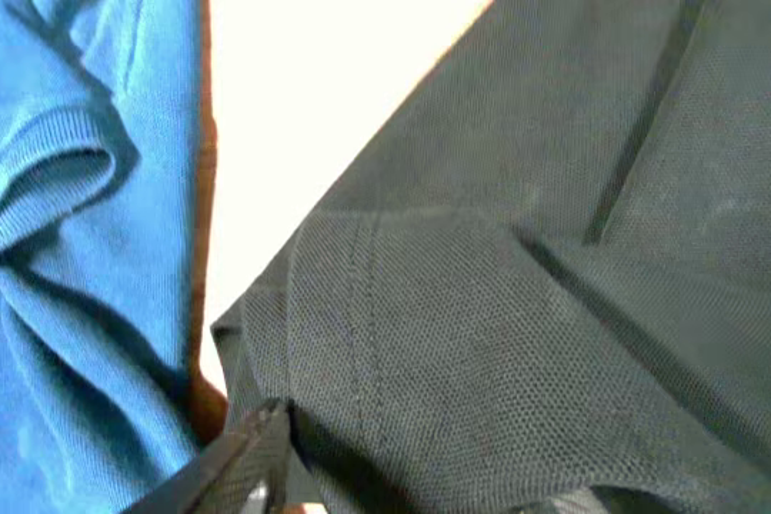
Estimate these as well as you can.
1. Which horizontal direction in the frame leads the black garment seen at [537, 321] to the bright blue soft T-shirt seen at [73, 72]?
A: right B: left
B
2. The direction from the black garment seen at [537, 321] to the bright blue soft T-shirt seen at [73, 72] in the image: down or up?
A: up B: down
A
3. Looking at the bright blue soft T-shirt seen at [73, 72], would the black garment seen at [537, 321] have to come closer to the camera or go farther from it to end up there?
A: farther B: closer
A
